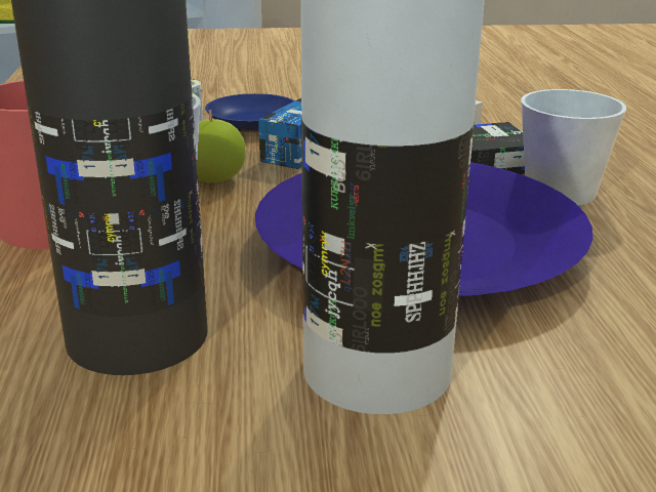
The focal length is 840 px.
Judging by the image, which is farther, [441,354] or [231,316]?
[231,316]

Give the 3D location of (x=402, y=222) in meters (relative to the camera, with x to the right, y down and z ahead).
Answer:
(0.036, -0.011, 0.408)

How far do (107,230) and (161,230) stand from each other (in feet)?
0.096

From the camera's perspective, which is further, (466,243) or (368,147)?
(466,243)

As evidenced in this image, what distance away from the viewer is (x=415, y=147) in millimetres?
391

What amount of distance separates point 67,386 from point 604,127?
0.459m

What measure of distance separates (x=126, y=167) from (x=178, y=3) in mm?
88

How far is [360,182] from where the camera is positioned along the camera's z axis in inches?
15.79

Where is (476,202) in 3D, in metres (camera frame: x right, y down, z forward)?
(0.125, -0.037, 0.705)

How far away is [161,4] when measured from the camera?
415mm

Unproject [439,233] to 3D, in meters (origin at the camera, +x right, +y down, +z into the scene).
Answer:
(0.056, -0.006, 0.419)

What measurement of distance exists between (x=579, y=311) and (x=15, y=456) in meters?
0.359

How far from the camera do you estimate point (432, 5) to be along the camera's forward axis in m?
0.364

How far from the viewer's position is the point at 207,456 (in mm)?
427

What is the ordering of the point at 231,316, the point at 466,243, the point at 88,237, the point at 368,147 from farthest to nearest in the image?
the point at 466,243 > the point at 231,316 > the point at 88,237 > the point at 368,147

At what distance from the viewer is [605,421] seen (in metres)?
0.454

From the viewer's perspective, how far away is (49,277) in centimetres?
59.7

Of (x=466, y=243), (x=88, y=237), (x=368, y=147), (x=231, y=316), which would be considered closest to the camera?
(x=368, y=147)

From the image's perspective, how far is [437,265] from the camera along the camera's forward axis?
42.7 cm

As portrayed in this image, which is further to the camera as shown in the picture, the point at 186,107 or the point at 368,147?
the point at 186,107

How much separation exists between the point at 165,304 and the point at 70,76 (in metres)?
0.140

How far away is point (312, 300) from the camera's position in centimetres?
45.3

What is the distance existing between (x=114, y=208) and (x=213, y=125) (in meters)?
0.304
